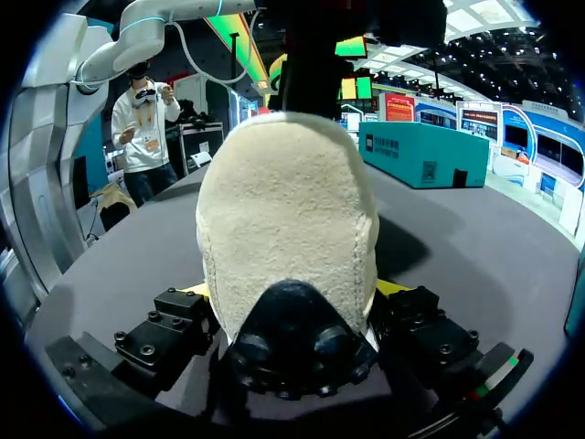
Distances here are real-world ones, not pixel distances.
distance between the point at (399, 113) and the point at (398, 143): 719 cm
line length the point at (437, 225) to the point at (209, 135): 253 cm
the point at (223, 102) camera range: 433 cm
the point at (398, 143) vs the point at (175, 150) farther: The point at (175, 150)
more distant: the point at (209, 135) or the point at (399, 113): The point at (399, 113)
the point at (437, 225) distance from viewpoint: 22 cm
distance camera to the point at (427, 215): 24 cm
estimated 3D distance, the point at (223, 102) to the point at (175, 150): 346 cm
